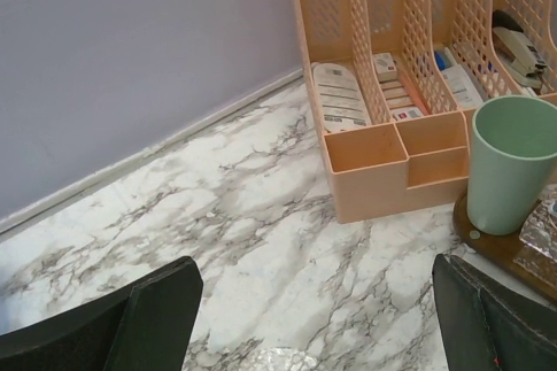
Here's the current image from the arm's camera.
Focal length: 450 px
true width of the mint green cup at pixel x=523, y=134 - 78 mm.
